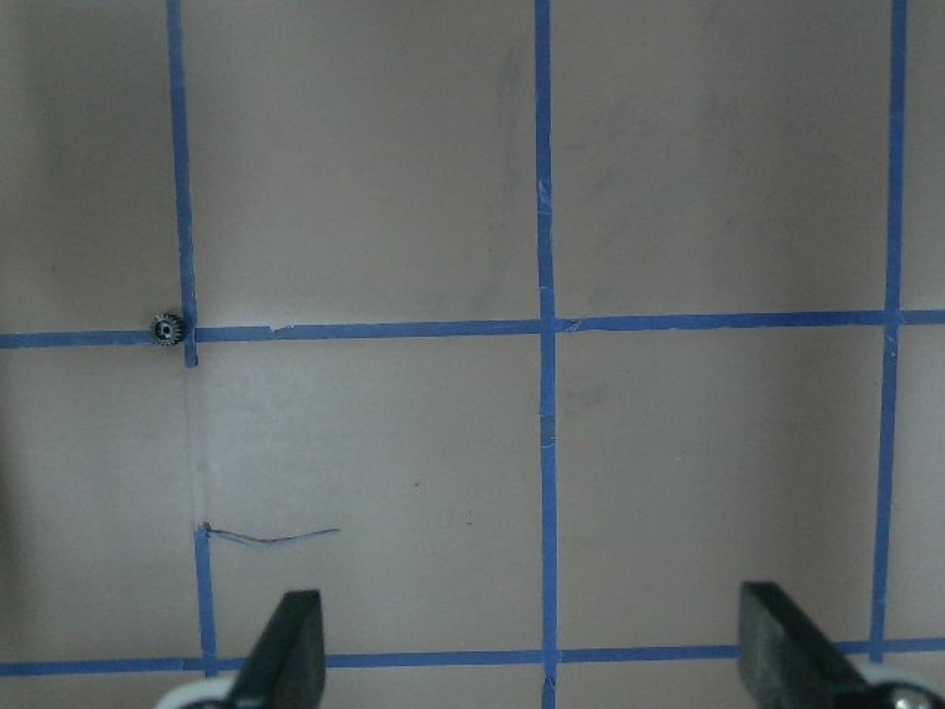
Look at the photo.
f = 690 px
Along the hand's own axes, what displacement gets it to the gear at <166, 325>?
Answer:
The TCP reaches the gear at <166, 325> after a tool-frame translation of 22.3 centimetres to the left, 4.3 centimetres up and 31.2 centimetres forward.
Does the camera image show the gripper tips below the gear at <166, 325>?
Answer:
Yes.
